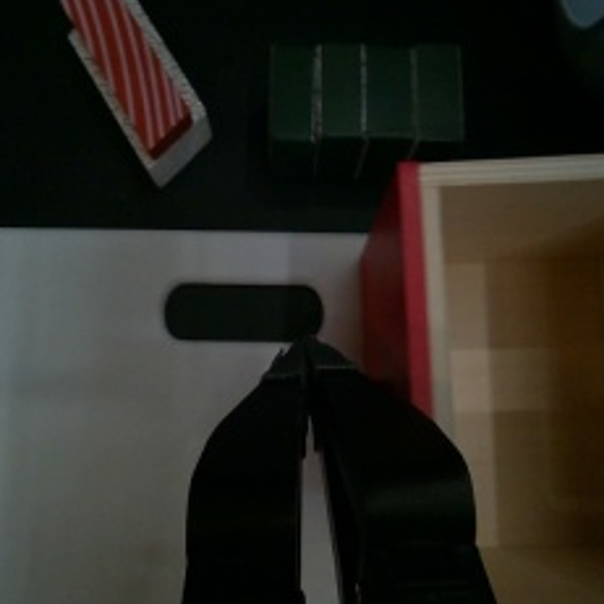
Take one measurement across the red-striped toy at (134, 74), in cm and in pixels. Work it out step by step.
Real size ~ 3.8 cm
Endpoints: (102, 94), (169, 53)
Size in the image = sqrt((169 - 102)**2 + (94 - 53)**2) = 79 px
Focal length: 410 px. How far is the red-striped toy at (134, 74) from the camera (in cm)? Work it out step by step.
Depth = focal length * real size / size in the image = 410 * 3.8 / 79 = 19.7 cm
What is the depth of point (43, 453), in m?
0.215
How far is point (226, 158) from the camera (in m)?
0.227
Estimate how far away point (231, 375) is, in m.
0.217
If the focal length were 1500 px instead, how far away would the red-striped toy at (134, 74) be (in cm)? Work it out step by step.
Depth = focal length * real size / size in the image = 1500 * 3.8 / 79 = 72.2 cm
